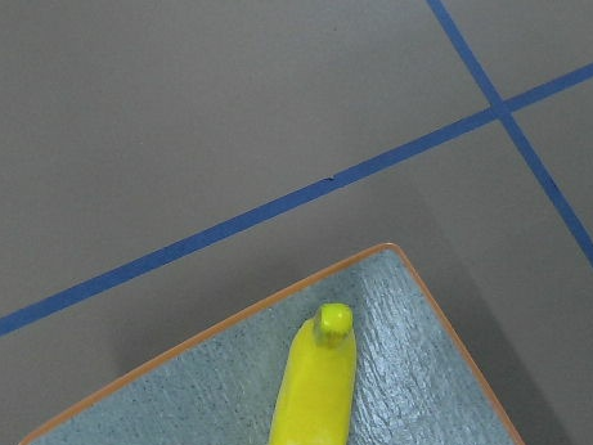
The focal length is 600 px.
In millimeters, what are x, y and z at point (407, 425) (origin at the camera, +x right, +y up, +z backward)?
(55, -101, -297)

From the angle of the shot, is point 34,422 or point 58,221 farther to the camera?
point 58,221

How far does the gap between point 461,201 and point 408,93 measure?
0.086 meters

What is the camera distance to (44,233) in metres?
0.373

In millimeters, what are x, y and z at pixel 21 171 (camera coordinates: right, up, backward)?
(-172, 32, -384)

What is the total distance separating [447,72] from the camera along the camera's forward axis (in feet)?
1.391

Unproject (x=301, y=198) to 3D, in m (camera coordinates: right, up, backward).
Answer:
(0.003, 0.016, -0.390)

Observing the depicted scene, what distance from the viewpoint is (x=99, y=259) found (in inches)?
14.59

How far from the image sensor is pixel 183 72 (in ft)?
1.349

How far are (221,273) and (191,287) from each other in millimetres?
20

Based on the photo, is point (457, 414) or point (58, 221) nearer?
point (457, 414)

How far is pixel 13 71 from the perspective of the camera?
404mm

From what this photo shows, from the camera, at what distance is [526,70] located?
0.429 metres

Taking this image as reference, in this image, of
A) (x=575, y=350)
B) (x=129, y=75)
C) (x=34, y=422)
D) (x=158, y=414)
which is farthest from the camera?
(x=129, y=75)

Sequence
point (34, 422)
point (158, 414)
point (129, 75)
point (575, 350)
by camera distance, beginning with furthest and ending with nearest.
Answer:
point (129, 75) → point (575, 350) → point (34, 422) → point (158, 414)

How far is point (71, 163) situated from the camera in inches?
15.25

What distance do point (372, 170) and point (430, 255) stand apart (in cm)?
6.8

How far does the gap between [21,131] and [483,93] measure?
0.313m

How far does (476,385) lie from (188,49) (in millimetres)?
287

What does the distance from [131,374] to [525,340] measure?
237mm

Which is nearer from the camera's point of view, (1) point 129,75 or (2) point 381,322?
(2) point 381,322

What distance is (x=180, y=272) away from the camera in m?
0.371

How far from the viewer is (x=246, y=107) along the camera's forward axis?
0.407 m
